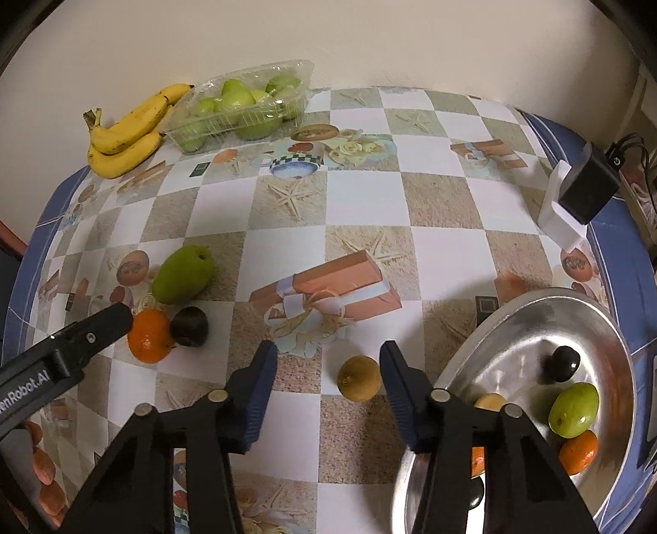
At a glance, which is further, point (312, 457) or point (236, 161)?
point (236, 161)

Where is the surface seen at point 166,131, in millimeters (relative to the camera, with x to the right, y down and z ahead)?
(-187, -160, 226)

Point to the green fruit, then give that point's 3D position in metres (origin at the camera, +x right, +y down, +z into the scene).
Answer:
(183, 274), at (-0.102, 0.005, 0.161)

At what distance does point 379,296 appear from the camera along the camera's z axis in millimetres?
170

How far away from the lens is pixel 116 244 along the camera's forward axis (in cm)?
22.4

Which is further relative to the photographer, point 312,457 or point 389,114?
point 389,114

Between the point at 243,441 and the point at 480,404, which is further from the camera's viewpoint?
the point at 480,404

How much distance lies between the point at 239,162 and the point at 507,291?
0.907ft

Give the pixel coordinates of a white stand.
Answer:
(562, 228)

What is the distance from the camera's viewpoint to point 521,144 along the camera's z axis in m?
0.23

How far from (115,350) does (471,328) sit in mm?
298

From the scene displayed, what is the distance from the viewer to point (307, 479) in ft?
0.40

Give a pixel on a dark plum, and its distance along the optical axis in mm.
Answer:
(189, 327), 152 mm

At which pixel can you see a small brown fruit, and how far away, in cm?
(359, 378), 12.8 cm

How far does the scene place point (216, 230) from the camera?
0.21 metres

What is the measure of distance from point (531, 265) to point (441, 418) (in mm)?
177

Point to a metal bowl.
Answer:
(613, 328)

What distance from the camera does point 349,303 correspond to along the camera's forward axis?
17.0 centimetres

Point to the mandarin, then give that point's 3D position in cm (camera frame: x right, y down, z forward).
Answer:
(150, 336), at (-12.0, 4.5, 14.0)

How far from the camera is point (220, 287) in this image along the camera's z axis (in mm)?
186

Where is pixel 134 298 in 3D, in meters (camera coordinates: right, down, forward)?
(-0.182, 0.027, 0.191)

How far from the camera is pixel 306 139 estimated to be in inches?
10.02

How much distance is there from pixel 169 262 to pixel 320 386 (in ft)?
0.45
